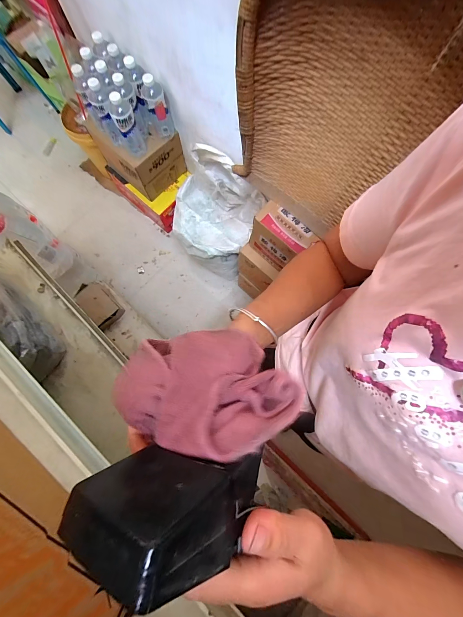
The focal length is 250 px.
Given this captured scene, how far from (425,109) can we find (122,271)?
1465 millimetres

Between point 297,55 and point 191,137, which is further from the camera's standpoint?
point 191,137

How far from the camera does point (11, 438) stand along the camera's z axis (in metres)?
0.335

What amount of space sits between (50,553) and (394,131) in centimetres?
82.6

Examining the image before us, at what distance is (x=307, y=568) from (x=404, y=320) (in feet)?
0.590

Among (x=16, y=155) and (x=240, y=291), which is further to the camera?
(x=16, y=155)

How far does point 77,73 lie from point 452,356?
1.376 m

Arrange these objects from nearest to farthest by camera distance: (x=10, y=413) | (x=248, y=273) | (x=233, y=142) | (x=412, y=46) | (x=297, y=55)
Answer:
(x=10, y=413) → (x=412, y=46) → (x=297, y=55) → (x=233, y=142) → (x=248, y=273)

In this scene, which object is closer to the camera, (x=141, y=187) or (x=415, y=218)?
(x=415, y=218)

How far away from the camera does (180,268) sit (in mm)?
1507

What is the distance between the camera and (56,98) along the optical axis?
4.487 ft

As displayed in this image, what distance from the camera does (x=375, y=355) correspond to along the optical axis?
0.221 meters

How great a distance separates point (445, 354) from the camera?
0.177 m

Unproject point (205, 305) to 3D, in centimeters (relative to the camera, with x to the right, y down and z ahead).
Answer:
(-14.8, -1.7, 144.0)

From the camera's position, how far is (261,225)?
820mm

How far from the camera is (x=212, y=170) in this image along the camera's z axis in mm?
1094

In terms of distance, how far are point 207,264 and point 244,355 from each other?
115.1 centimetres

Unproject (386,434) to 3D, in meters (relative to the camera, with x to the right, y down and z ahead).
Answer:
(0.144, 0.117, 0.234)

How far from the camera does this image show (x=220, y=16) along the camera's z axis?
2.092ft

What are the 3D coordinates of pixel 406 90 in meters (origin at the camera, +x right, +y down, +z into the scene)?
(0.312, -0.390, 0.449)

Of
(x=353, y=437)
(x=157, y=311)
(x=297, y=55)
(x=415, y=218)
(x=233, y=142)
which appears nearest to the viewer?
(x=415, y=218)

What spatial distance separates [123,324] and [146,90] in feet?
3.281

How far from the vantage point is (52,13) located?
3.573ft
